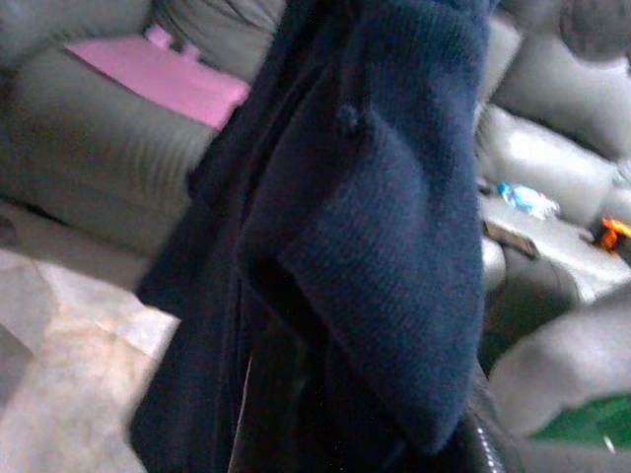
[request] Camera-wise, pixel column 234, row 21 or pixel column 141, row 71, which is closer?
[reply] Of pixel column 234, row 21 and pixel column 141, row 71, the one in front from the camera's view is pixel column 141, row 71.
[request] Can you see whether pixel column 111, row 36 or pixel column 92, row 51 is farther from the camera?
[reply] Of pixel column 111, row 36 and pixel column 92, row 51, the more remote from the camera is pixel column 111, row 36.
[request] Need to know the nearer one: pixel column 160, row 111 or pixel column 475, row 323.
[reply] From the camera's viewpoint, the closer of pixel column 160, row 111 and pixel column 475, row 323 is pixel column 475, row 323.
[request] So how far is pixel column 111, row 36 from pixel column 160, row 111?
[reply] Going straight from pixel column 111, row 36 to pixel column 160, row 111 covers 12 in.
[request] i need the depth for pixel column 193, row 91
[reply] Pixel column 193, row 91 is at a depth of 35 in.
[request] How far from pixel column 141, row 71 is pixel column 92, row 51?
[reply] The distance of pixel column 92, row 51 from pixel column 141, row 71 is about 4 in.
